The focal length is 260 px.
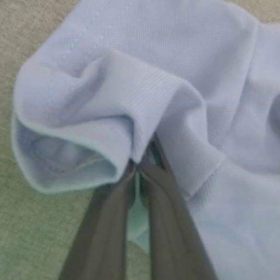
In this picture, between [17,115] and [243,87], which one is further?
[243,87]

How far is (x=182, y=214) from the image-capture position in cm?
6.8

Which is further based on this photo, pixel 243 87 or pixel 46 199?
pixel 243 87

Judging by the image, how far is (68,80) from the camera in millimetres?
95

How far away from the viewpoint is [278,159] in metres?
0.136

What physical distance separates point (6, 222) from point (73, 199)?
2.7cm

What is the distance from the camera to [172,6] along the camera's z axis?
0.114m

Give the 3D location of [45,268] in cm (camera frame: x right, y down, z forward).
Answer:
(-3.8, 5.1, 10.4)

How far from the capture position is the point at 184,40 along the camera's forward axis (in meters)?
0.117

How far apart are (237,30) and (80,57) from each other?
0.250 feet

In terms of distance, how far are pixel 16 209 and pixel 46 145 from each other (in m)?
0.029

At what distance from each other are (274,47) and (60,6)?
4.26 inches

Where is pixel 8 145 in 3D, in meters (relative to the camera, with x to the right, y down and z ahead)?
(-0.051, 0.002, 0.096)

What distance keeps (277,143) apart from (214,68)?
5.3 centimetres

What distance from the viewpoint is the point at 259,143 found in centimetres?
13.0

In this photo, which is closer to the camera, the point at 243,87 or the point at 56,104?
the point at 56,104

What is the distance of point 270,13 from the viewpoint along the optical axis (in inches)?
5.68

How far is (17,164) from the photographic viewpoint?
0.098 meters

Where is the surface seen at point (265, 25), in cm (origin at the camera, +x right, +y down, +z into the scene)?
(6.5, -6.0, 12.8)

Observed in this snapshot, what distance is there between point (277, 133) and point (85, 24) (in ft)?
0.358

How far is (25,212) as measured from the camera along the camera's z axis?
0.100 meters
